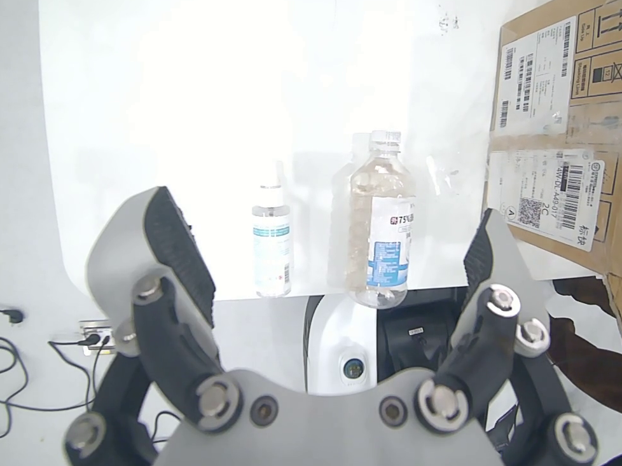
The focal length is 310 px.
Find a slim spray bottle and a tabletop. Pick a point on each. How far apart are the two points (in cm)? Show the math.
Slim spray bottle: at (273, 240), depth ≈ 30.3 cm
Tabletop: at (222, 49), depth ≈ 29.6 cm
Difference across the image ≈ 19.6 cm
Depth difference = 30.3 - 29.6 = 0.7 cm
Straight-line distance = √(difference across the image² + depth difference²) = √(19.6² + 0.7²) = 19.6 cm
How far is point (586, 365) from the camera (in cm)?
84.7
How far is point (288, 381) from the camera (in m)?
1.04
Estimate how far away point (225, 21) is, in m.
0.29
